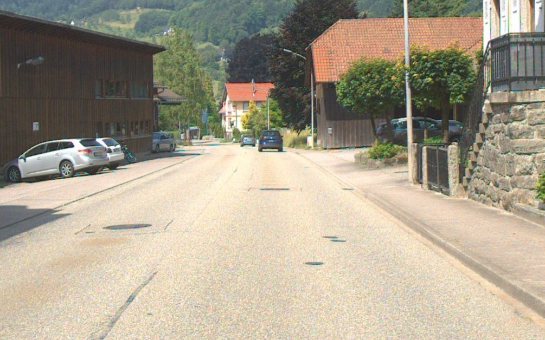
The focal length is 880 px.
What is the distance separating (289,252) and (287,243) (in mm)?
833

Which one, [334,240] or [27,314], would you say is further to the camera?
[334,240]

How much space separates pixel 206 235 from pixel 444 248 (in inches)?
136

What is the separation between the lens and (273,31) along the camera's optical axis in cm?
7583

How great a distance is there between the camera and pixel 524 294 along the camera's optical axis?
839cm

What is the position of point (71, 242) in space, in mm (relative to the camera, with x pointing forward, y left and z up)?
(12662, 2892, -999)

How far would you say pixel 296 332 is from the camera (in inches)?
270

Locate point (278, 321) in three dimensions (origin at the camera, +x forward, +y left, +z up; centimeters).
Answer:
(727, -5, -119)

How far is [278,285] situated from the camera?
8.90 metres

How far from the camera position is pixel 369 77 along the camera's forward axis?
32.0 meters

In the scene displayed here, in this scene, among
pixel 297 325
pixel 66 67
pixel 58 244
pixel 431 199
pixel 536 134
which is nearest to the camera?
pixel 297 325

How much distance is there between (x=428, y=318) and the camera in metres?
7.47

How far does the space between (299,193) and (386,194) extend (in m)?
2.79

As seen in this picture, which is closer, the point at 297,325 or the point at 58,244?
the point at 297,325

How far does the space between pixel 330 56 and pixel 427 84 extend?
37883 mm

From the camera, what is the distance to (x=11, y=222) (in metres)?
16.3

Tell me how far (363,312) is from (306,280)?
1.63 metres

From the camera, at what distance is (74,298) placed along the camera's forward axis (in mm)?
8302

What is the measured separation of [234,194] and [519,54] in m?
8.85

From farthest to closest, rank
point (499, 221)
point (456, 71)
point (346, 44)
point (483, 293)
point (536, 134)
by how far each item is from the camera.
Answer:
1. point (346, 44)
2. point (456, 71)
3. point (536, 134)
4. point (499, 221)
5. point (483, 293)

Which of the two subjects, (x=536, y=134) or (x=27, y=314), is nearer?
(x=27, y=314)

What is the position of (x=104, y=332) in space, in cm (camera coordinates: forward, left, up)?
(682, 129, -120)

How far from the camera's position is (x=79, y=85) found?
47975 millimetres
